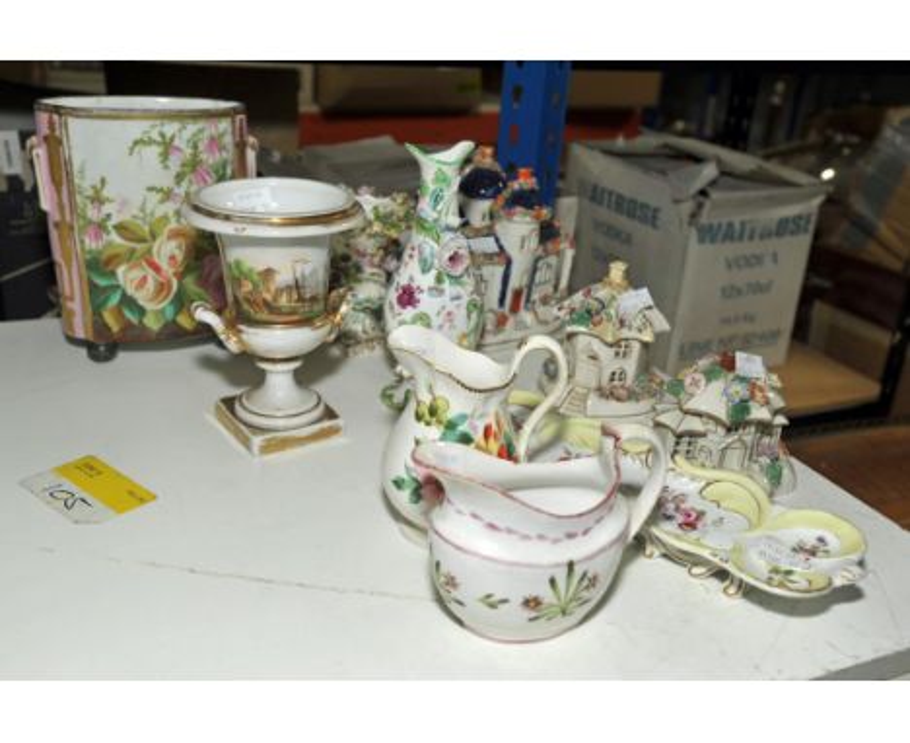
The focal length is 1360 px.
> open gripper how much for the two-handled urn vase at (x=275, y=298)? Answer in centimeters. A rough figure will do. Answer in JSON.
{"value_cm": 10}
> What's the depth of the flower encrusted vase at (x=438, y=257) in this frame? Answer in centimeters. A rough figure will do. Answer in JSON.
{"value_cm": 94}
> What's the overall length of the two-handled urn vase at (x=275, y=298)? Answer in centimeters. A rough figure will do. Answer in JSON.
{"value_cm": 18}
> how far is the flower encrusted vase at (x=438, y=257) from the two-handled urn vase at (x=275, y=298) in real life
Answer in centimeters. A rough figure will do. Answer in JSON.
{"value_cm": 12}
